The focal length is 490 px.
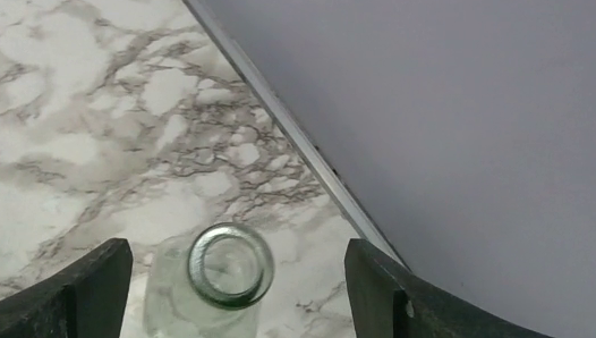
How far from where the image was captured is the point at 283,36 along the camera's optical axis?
485 mm

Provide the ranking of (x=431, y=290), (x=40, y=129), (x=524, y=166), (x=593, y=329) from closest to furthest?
1. (x=431, y=290)
2. (x=524, y=166)
3. (x=593, y=329)
4. (x=40, y=129)

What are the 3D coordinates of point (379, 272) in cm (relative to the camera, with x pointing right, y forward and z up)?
(1.8, 11.3, -2.4)

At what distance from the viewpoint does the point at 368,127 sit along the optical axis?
45.8 centimetres

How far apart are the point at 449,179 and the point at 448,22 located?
0.132 m

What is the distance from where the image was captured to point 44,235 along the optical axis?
1.251ft

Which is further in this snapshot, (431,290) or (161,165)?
(161,165)

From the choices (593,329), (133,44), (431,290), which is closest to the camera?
(431,290)

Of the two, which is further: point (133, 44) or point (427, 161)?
point (133, 44)

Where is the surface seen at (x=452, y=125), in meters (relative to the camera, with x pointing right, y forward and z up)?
(0.116, 0.385, 0.033)

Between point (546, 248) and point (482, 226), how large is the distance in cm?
5.1

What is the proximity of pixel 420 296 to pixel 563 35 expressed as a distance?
251 mm

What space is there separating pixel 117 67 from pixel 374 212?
0.291 meters

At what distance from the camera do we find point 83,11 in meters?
0.466

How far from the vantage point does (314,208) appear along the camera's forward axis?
463 mm

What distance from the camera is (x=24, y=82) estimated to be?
423 millimetres

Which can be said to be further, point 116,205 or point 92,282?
point 116,205

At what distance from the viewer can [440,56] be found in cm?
36.1

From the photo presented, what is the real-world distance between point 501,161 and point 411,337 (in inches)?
12.11

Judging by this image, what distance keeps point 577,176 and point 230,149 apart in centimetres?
27.6

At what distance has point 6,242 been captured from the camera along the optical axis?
0.371 m

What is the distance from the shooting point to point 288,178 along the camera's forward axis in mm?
466

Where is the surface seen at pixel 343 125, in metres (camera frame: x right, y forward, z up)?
(0.043, 0.483, 0.042)
